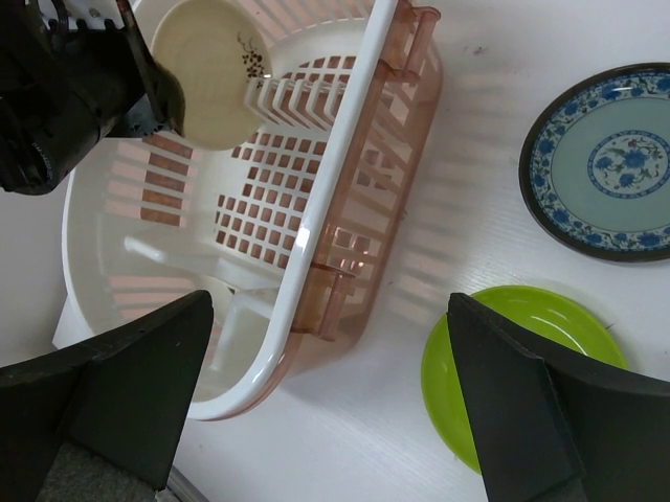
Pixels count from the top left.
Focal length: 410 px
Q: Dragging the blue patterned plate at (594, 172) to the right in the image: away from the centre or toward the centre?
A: away from the centre
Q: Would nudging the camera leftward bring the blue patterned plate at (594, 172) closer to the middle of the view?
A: no
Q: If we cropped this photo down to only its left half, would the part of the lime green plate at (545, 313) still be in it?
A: no
